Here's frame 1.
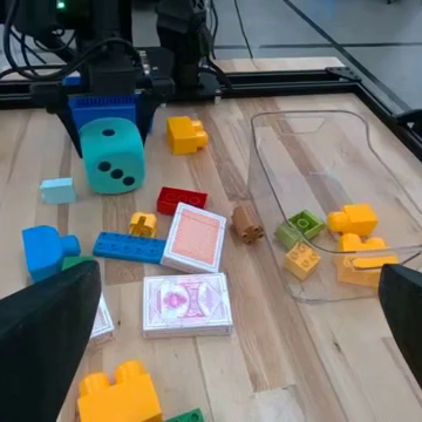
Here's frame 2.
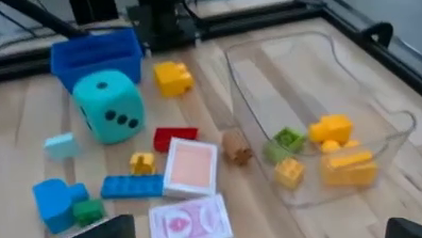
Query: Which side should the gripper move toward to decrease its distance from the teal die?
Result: left
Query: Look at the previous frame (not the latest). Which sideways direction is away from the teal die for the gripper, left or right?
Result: right
